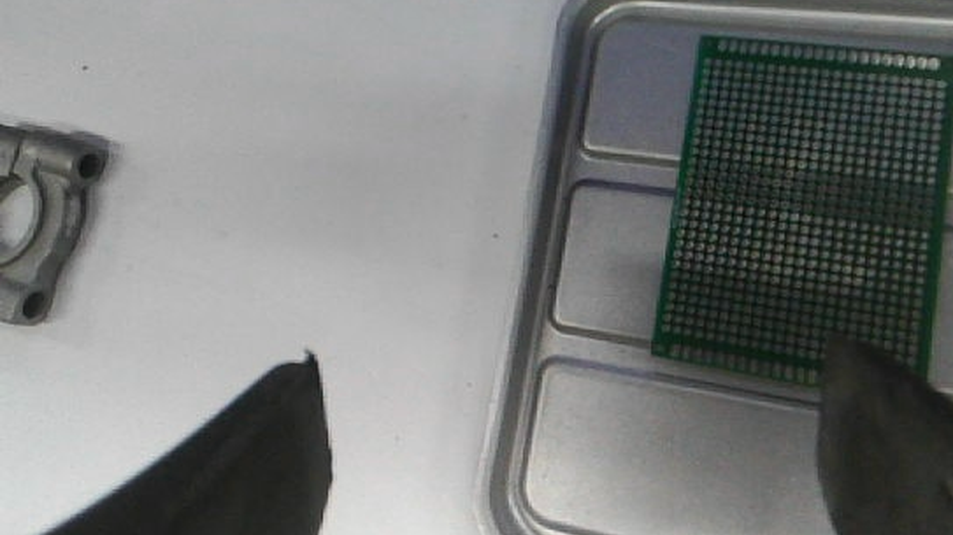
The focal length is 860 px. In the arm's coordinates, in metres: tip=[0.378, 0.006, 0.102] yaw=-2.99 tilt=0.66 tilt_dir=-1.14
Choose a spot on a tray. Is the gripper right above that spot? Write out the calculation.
Tray: at (650, 481)
Going straight down, the gripper lands at: (658, 416)
Gap right in the picture ≈ -0.003 m
Gap up in the picture ≈ -0.014 m
Picture right, in the arm's axes = (cos(yaw), sin(yaw)) = (cos(-2.99), sin(-2.99)) = (-0.989, -0.151)
Picture up, in the arm's axes = (-sin(yaw), cos(yaw)) = (0.151, -0.989)
Move = gap right * picture right + gap up * picture up = -0.003 * (-0.989, -0.151) + (-0.014) * (0.151, -0.989) = (0.001, 0.014) m
Goal = tip + move = (0.378, 0.006) + (0.001, 0.014) = (0.379, 0.020) m
Distance to move = sqrt(0.001^2 + 0.014^2) = 0.014 m
Lined up (within 0.02 m)? 0.014 < 0.02, so yes
